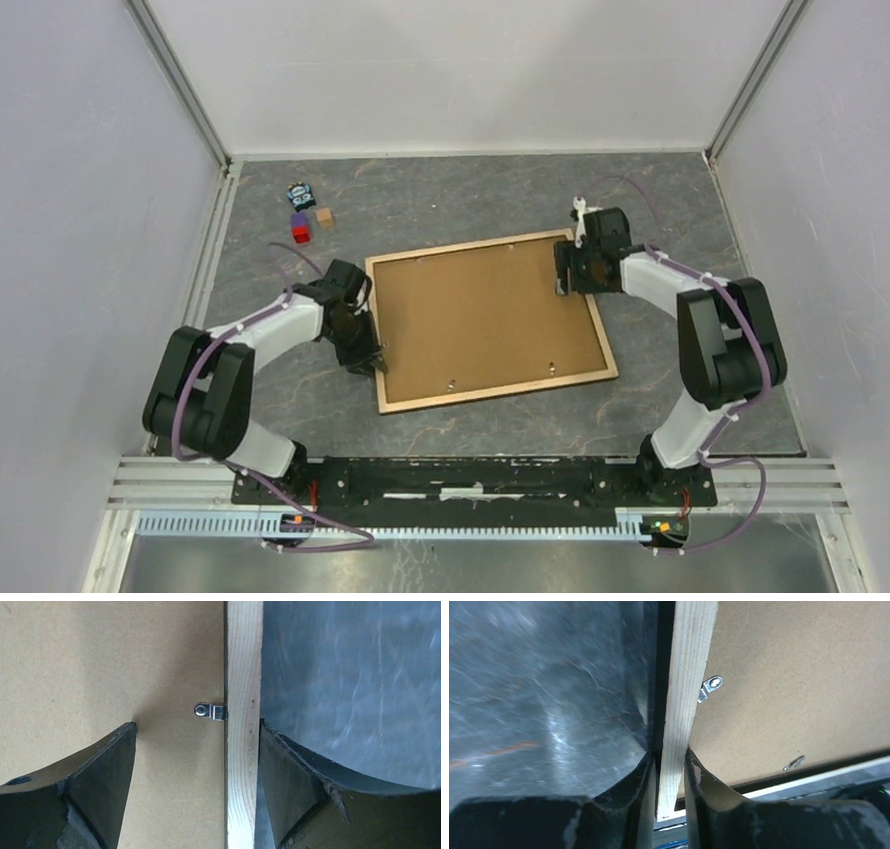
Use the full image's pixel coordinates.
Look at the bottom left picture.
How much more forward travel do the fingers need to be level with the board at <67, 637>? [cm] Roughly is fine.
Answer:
3 centimetres.
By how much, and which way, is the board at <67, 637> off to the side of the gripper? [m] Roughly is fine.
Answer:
0.06 metres left.
